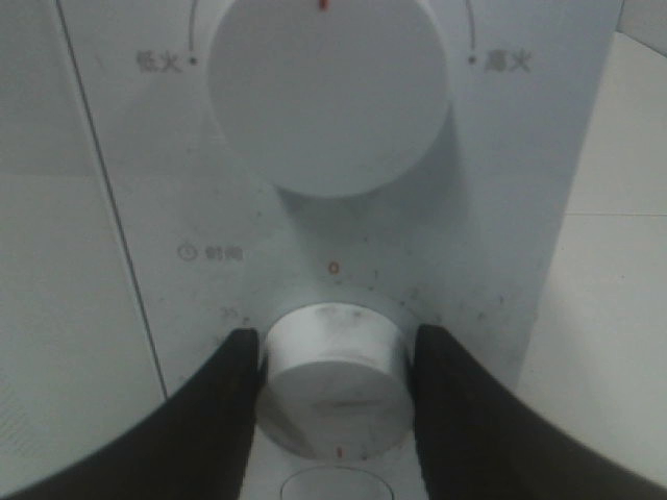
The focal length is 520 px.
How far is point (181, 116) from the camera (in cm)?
9.7
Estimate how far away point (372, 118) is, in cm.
7.9
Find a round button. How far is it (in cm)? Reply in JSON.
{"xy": [327, 91], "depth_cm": 7.6}
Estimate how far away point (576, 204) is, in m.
0.408
